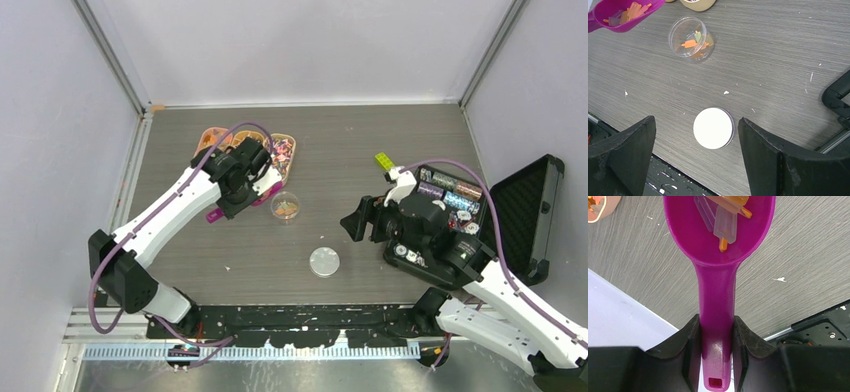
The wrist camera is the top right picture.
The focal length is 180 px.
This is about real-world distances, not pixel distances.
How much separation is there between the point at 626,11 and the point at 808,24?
12.93 inches

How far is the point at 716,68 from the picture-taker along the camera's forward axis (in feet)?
1.257

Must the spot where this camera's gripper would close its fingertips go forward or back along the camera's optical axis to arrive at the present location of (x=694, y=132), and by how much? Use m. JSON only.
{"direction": "forward", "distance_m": 0.214}

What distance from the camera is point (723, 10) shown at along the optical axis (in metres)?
0.401

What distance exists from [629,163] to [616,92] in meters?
0.450

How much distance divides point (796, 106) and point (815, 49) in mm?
106

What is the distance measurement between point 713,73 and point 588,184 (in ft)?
1.113

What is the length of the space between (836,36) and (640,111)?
435mm

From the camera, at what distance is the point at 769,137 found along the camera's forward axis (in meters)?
0.100

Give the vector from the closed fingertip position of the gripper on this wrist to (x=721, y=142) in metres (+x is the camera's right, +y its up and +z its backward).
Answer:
(0.023, -0.067, -0.192)

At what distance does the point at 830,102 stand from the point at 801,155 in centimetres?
25.3

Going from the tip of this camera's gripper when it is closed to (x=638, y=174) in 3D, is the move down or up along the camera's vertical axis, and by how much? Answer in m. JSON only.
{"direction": "down", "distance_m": 0.027}

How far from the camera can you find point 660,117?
40.8 centimetres

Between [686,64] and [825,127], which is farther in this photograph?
[686,64]

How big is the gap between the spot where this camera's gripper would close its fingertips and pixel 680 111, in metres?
0.255

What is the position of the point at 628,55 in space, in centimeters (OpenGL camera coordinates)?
(-25.7, 12.3, -47.7)

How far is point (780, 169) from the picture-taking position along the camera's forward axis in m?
0.076

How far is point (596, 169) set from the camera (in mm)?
60

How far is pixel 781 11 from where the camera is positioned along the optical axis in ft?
1.176

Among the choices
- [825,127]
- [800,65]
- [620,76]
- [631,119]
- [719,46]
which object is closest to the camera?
[825,127]

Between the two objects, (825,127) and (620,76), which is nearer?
(825,127)

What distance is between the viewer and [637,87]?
0.445 metres

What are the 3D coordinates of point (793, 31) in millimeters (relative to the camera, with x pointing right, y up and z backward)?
(137, 125, -346)

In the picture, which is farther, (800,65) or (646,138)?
(800,65)

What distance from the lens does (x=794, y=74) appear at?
0.332m

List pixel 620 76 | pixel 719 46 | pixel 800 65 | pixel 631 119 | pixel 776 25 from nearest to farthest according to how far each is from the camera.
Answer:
pixel 800 65 < pixel 776 25 < pixel 719 46 < pixel 631 119 < pixel 620 76

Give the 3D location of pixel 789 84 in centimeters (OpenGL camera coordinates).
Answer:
(12.5, 2.4, -33.1)
